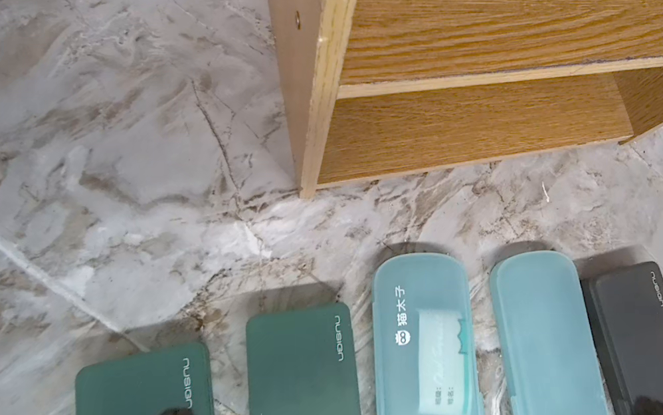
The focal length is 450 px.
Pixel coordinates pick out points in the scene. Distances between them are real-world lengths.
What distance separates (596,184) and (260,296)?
30.6 cm

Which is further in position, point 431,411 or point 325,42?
point 431,411

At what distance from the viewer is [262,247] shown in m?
0.345

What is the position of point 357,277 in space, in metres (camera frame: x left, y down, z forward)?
(-0.022, 0.049, 0.345)

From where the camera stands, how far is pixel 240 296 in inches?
13.26

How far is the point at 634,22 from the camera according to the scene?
0.212 m

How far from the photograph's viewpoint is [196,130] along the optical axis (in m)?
0.360

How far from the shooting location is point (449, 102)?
14.16 inches

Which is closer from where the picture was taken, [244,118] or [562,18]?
[562,18]

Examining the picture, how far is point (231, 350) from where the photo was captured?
0.329m

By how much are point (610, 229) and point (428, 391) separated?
216mm

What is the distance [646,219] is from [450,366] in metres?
0.235

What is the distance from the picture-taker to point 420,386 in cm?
31.4

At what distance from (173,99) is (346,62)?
21.4 centimetres

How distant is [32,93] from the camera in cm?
35.6

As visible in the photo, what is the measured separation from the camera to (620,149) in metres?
0.388

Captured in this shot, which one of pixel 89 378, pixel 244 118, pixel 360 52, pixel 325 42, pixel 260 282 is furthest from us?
pixel 244 118

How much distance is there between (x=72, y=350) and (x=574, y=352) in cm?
34.8

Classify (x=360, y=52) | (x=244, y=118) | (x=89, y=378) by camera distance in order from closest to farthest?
(x=360, y=52) < (x=89, y=378) < (x=244, y=118)

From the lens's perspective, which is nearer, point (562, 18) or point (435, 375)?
point (562, 18)

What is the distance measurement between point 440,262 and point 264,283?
12.9 cm

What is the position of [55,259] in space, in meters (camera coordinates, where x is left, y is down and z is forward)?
(0.174, 0.030, 0.334)

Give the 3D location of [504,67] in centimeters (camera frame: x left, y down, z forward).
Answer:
(-8.2, -6.2, 19.8)
